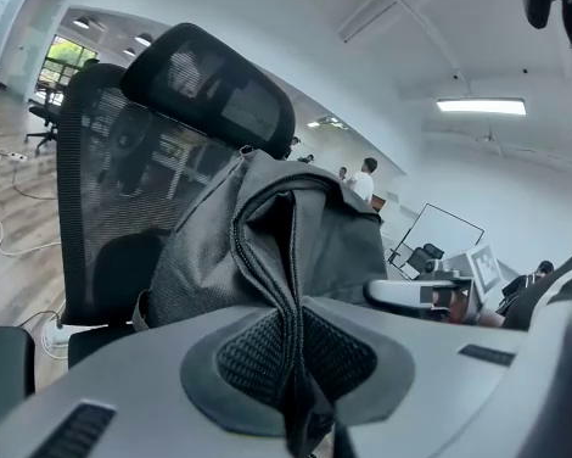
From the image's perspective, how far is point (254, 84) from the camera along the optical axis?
31.9 cm

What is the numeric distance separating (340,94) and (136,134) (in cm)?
332.8

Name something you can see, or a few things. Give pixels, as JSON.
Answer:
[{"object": "bag", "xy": [259, 244]}]

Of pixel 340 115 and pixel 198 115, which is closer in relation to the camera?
pixel 198 115

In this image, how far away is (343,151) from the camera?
4.03 metres

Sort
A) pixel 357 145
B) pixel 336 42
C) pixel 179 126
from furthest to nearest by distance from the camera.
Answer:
pixel 357 145 > pixel 336 42 > pixel 179 126

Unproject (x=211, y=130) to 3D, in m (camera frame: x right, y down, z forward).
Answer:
(-0.161, -0.206, 0.341)

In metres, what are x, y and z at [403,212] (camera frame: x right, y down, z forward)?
(2.450, -0.302, 3.443)

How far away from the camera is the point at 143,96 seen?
0.21 metres

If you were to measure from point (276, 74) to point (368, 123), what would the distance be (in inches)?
71.54

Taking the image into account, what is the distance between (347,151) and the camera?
3988 mm

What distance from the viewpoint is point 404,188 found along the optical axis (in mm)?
3537

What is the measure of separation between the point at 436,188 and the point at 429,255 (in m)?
1.48

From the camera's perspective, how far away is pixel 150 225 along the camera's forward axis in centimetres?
33.1

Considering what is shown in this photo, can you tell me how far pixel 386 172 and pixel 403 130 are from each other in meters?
1.06

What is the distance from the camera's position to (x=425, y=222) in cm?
289.8

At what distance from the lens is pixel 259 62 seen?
7.023 ft

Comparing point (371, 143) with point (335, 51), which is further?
point (371, 143)
